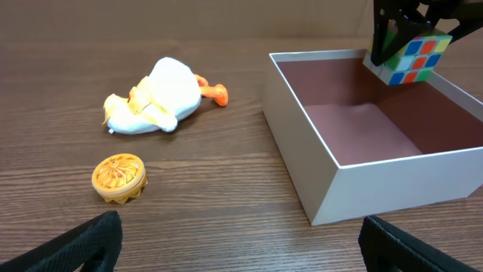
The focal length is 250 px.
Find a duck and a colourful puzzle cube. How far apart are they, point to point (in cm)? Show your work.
Duck: at (163, 100), depth ≈ 30.3 cm
Colourful puzzle cube: at (408, 67), depth ≈ 28.7 cm
Difference across the image ≈ 29.7 cm
Depth difference = 30.3 − 28.7 = 1.6 cm
Straight-line distance = √(difference across the image² + depth difference²) = √(29.7² + 1.6²) = 29.7 cm
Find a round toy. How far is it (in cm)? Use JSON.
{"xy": [119, 180], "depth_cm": 24.5}
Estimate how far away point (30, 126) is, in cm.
33.3
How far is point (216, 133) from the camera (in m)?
0.337
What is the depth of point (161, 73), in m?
0.305
